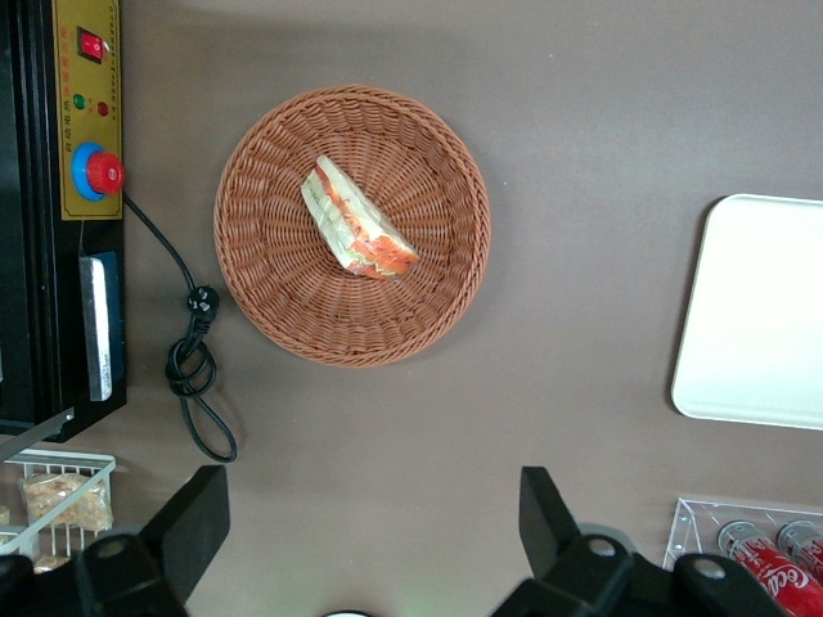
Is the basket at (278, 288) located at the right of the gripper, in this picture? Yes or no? No.
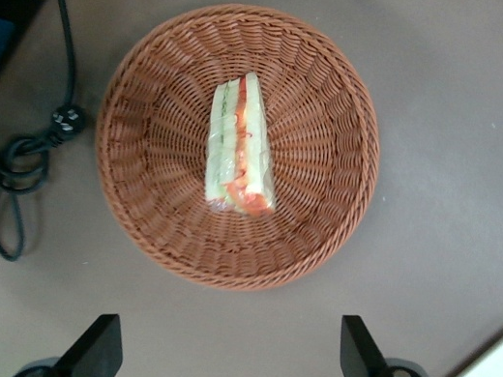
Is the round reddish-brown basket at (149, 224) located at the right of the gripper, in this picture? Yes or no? No.
